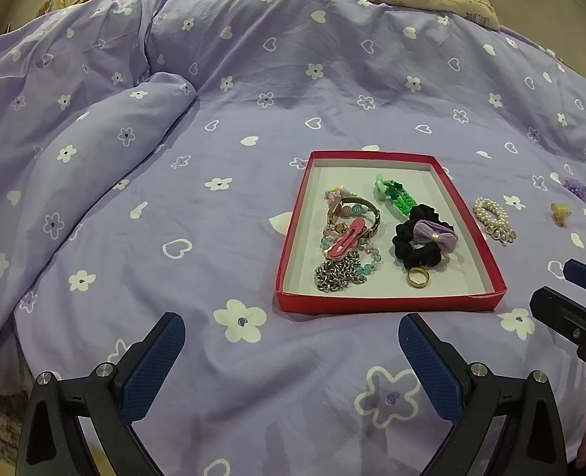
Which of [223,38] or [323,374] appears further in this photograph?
[223,38]

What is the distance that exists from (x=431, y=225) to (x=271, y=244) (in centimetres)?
17.7

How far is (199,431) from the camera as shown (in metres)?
0.14

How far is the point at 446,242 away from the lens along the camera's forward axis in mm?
221

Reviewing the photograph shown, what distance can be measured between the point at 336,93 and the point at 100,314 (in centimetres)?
60.0

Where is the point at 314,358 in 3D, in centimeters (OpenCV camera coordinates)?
(1.4, 7.9, 15.4)

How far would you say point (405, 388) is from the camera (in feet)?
0.41

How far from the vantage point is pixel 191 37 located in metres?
0.51

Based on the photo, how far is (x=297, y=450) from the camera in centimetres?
11.6

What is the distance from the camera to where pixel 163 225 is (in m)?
0.32

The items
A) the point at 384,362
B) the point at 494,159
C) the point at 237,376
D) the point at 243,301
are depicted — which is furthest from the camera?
the point at 494,159

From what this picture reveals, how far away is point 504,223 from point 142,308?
449 mm

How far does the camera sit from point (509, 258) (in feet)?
0.73

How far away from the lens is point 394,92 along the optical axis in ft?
1.64

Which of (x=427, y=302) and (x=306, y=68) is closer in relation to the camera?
(x=427, y=302)

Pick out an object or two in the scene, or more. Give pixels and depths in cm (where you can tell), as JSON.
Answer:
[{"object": "red tray", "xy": [481, 247], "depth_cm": 21.9}, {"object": "watch", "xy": [357, 212]}, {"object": "gold ring", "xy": [418, 279]}, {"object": "yellow clip", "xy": [560, 213]}, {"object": "bedspread", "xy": [220, 143], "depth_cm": 49.7}, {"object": "green chain", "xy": [395, 196]}]

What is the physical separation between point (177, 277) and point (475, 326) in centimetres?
28.1

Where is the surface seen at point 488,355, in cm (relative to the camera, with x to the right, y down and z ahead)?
(14.3, 8.4, 13.1)
